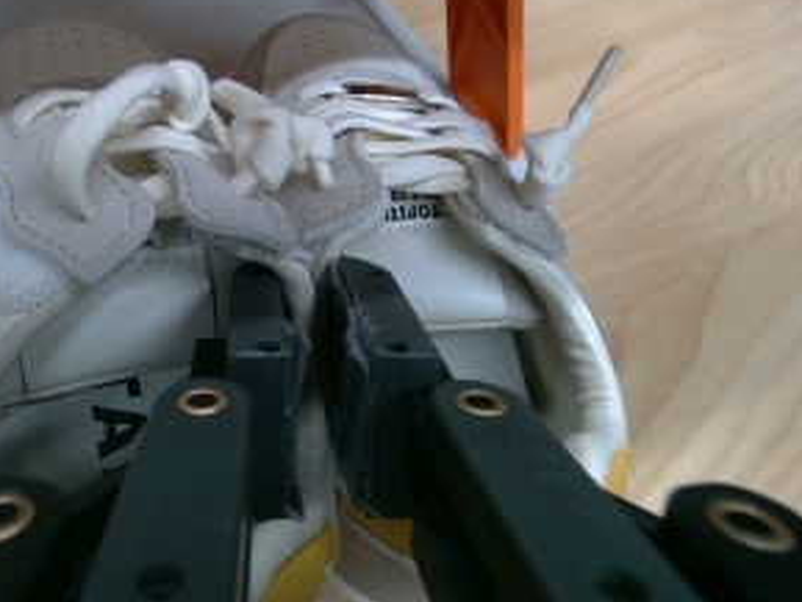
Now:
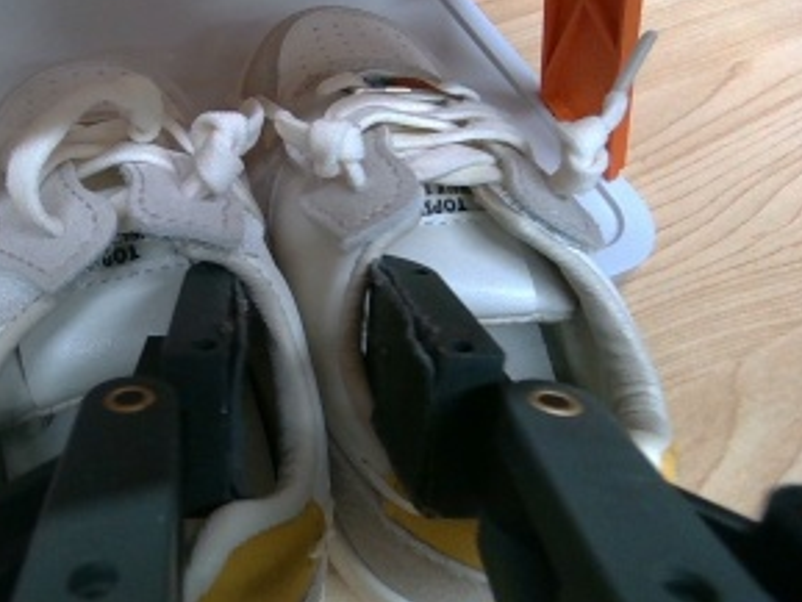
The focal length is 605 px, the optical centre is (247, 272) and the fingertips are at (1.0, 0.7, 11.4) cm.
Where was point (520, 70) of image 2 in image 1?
[437, 70]
